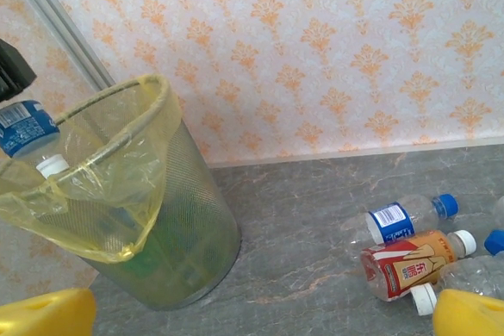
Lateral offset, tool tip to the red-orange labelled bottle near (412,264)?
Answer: Roughly 0.164 m right.
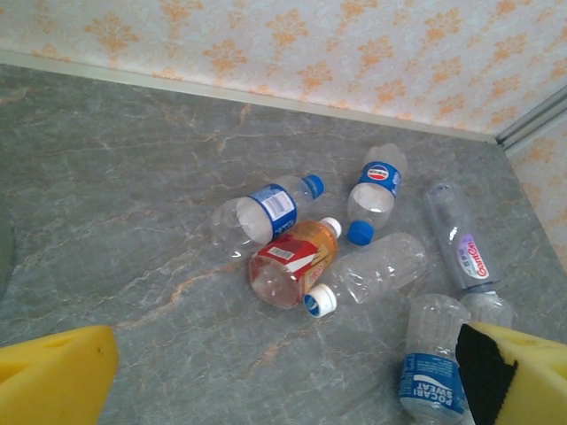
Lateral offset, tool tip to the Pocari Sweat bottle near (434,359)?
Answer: Roughly 0.159 m right.
